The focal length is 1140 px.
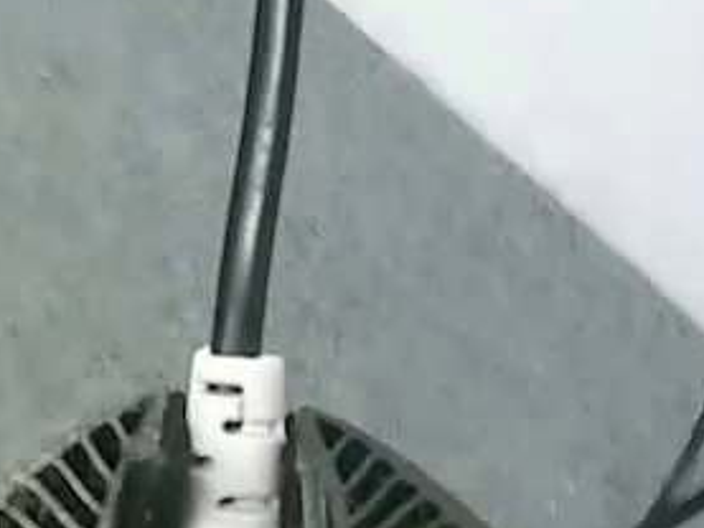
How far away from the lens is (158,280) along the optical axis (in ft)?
1.40

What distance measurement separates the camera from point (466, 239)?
0.48 metres

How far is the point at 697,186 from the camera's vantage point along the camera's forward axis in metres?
0.46

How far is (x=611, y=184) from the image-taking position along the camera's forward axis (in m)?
0.48

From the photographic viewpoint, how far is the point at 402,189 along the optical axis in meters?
0.48

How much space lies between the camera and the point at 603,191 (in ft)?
1.61

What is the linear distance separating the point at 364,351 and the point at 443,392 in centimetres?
3.4

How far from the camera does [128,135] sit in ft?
1.48

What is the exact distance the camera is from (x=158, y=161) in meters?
0.45

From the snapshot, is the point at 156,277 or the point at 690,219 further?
the point at 690,219

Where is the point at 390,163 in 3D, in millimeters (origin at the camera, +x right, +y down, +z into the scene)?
(16, -43, 487)

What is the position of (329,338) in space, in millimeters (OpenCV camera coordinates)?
(-9, 29, 437)

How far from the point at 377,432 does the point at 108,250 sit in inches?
4.77

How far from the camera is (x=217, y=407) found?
132mm

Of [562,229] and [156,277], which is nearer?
[156,277]

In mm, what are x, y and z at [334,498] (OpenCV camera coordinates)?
(-2, 23, 113)

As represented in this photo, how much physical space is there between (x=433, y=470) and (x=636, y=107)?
164 mm

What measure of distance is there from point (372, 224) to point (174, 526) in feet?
1.15

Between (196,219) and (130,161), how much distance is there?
0.116ft

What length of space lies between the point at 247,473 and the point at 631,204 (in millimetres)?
380
